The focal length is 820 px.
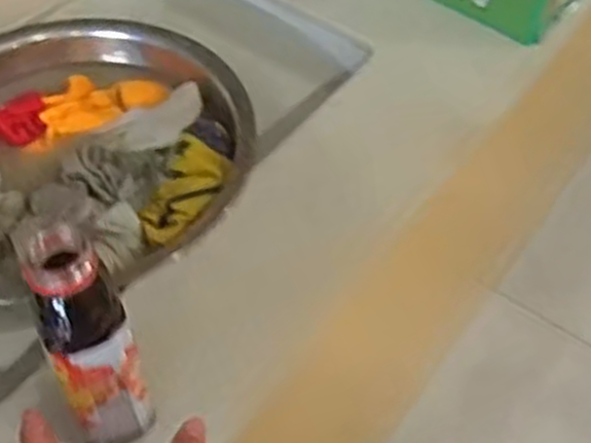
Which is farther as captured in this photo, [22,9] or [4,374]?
[22,9]

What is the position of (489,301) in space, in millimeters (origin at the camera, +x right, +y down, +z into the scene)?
(381, 154, 1597)

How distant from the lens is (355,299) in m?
1.472

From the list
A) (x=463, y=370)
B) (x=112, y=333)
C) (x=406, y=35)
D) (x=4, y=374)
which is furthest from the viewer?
(x=463, y=370)

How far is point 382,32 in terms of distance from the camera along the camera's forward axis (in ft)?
2.999

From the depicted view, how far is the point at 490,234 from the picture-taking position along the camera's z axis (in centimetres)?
175.0

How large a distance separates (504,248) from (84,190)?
3.799ft

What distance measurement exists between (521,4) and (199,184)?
0.401 metres

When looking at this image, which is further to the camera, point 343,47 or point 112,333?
point 343,47

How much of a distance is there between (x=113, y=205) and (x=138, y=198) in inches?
0.94

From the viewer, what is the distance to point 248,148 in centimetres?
80.0

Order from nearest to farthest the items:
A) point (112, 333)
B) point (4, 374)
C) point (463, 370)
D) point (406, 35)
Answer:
1. point (112, 333)
2. point (4, 374)
3. point (406, 35)
4. point (463, 370)

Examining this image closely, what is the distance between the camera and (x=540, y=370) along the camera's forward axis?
1.510m

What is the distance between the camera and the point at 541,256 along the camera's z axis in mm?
1772

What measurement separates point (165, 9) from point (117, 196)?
33.3 centimetres

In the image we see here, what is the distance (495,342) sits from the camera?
1.533 metres

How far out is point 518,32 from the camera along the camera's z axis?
893mm

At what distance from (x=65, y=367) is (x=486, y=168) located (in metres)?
1.392

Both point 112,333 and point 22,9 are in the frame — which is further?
point 22,9

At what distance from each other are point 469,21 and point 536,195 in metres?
0.938

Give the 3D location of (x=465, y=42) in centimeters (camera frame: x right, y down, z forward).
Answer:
(19.1, -20.1, 89.9)

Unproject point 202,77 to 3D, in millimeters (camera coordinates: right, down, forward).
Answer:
(-98, -154, 870)

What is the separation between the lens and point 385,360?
57.39 inches
